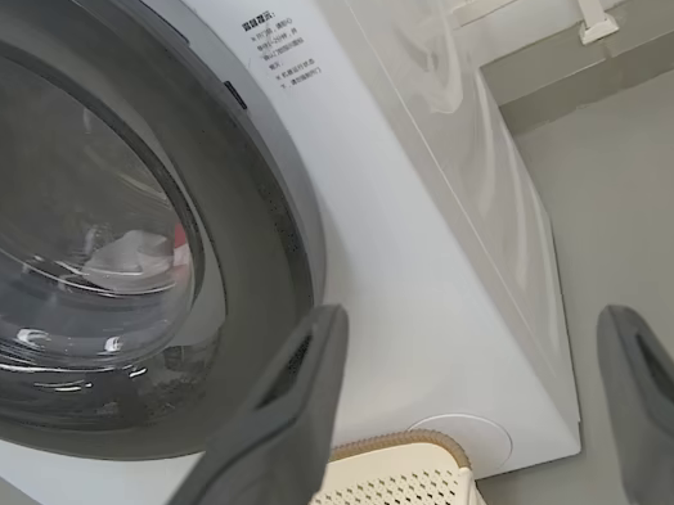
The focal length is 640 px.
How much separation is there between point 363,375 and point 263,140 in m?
0.249

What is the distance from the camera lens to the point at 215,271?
0.451 metres

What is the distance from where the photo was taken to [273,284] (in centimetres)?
43.9

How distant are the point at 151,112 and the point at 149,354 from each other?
249 millimetres

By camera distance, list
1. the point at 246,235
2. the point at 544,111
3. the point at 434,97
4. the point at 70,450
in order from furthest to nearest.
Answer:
the point at 544,111
the point at 70,450
the point at 434,97
the point at 246,235

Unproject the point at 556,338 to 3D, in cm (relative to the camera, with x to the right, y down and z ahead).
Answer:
(22.0, 8.9, 62.1)

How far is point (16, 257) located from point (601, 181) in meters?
0.753

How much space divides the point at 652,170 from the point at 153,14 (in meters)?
0.754

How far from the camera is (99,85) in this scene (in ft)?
1.264

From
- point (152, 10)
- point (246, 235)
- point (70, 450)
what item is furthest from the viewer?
point (70, 450)

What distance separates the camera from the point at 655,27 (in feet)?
3.455

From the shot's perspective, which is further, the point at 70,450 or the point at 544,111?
the point at 544,111

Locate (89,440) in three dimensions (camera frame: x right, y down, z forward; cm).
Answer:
(-21.4, 16.4, 60.4)

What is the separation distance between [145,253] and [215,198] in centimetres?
27.3

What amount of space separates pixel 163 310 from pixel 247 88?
0.263 m

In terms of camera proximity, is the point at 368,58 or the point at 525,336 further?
the point at 525,336

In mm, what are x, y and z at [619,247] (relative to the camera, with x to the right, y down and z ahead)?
(369, -5, 790)

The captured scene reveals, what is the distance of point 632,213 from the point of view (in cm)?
82.3

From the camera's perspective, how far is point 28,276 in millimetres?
659

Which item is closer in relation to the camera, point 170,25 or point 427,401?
point 170,25

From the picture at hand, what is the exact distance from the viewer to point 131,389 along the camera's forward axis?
57.1 centimetres

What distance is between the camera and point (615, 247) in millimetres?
796

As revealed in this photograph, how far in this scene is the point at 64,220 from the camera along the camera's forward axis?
64.8cm
